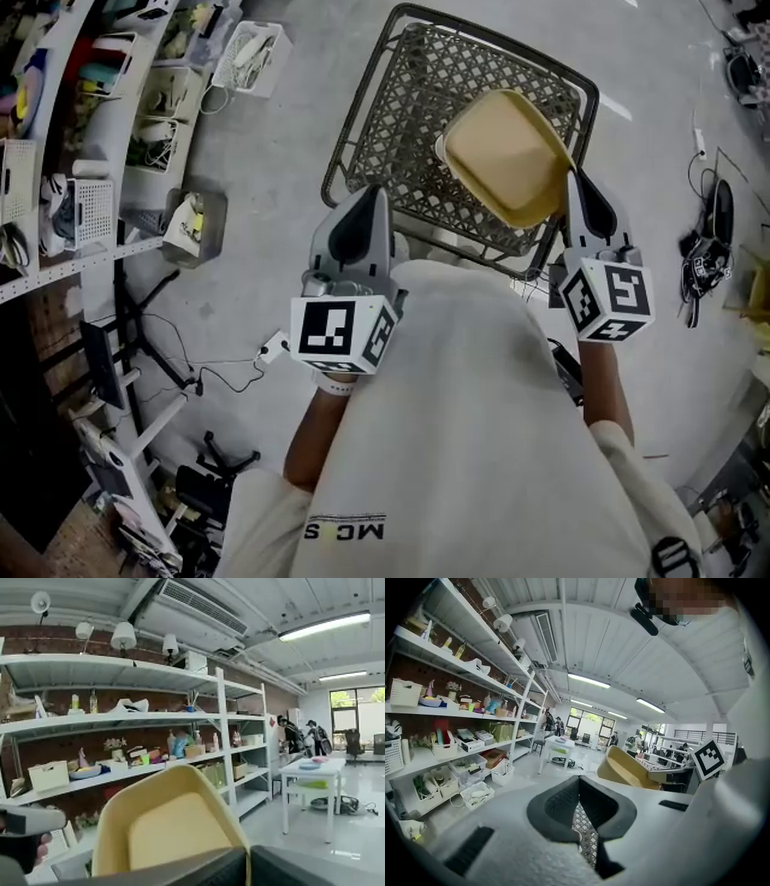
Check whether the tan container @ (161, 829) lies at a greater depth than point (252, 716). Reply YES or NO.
NO
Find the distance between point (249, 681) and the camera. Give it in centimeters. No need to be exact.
361 cm
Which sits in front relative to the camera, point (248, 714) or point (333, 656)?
point (248, 714)
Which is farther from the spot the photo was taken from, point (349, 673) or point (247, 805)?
point (349, 673)
